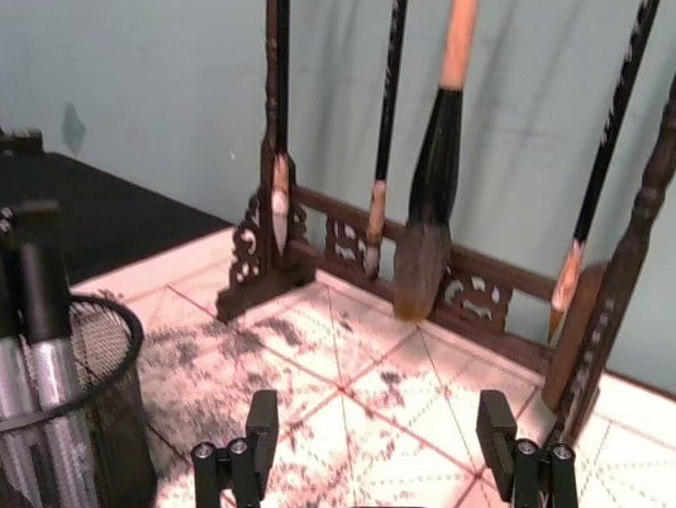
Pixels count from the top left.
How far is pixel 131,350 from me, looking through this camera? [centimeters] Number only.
21.2
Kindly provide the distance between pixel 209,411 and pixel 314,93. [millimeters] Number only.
295
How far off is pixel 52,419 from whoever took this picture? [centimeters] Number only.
18.0
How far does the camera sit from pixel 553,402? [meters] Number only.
0.273
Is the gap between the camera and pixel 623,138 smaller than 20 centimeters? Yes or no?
No.
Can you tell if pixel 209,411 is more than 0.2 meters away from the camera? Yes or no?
Yes.
